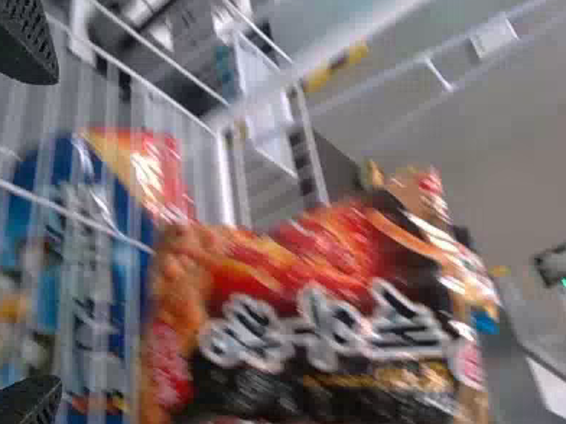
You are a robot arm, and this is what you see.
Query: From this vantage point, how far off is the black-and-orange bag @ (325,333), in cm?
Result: 30.9
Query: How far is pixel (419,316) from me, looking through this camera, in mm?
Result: 306
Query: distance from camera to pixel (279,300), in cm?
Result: 32.2
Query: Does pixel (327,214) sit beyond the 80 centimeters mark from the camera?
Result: Nope
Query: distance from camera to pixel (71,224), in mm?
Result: 420
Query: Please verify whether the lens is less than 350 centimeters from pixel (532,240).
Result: Yep
